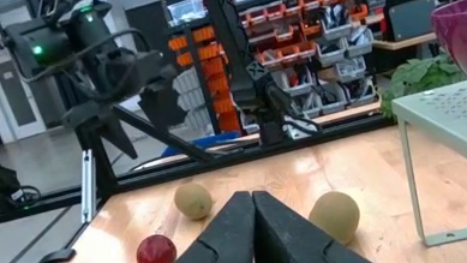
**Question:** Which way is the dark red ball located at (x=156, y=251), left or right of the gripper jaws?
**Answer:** Left.

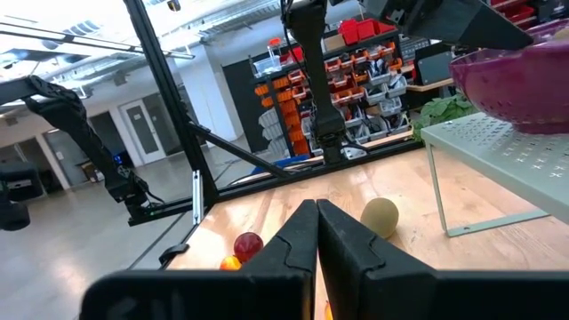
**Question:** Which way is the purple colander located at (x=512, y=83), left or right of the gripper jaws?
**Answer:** Right.

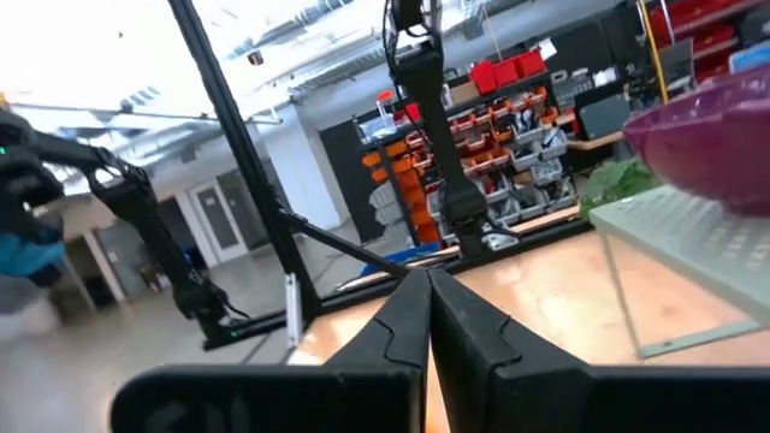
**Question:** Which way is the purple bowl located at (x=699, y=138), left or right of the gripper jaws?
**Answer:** Right.

